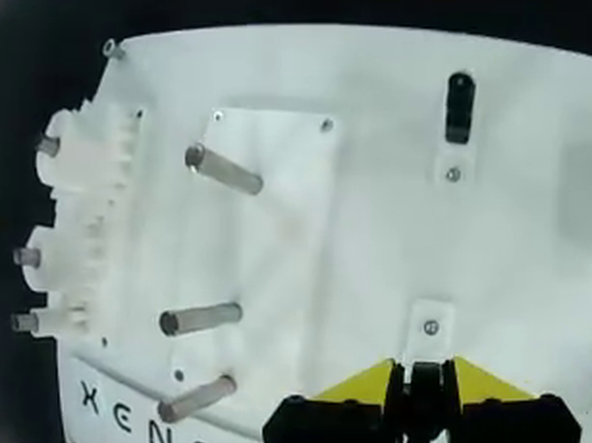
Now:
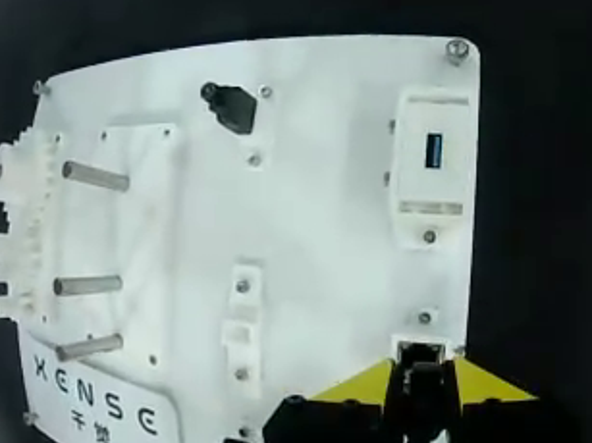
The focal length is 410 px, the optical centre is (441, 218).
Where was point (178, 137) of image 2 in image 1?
[339, 134]
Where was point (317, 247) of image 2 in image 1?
[525, 281]
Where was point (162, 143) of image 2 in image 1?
[317, 138]
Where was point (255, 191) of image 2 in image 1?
[452, 212]
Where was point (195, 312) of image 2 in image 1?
[353, 351]
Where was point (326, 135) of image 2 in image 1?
[537, 158]
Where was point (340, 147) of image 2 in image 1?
[552, 173]
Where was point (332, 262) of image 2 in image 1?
[542, 299]
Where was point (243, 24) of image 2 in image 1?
[411, 13]
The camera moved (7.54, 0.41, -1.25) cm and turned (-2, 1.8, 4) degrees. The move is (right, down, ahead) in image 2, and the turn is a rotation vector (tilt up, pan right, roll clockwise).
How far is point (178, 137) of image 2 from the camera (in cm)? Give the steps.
In image 1: (339, 134)
Lens distortion: too large to triangulate
Depth by eye ≈ 16.0 cm
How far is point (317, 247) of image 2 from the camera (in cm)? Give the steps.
In image 1: (525, 281)
Lens distortion: small
With the camera's turn undone = (525, 281) rotated by (2, -1.8, -4) degrees = (515, 261)
Parallax in x = 515 - 317 = 198 px
Pixels from centre = 515 - 441 = 74 px
Depth = (focal length × move right - pixels from centre × move ahead) / parallax = (410 × 7.54 - 74 × (-1.25)) / 198 = (3091.4 - (-92.5)) / 198 = 3183.9 / 198 = 16.1 cm
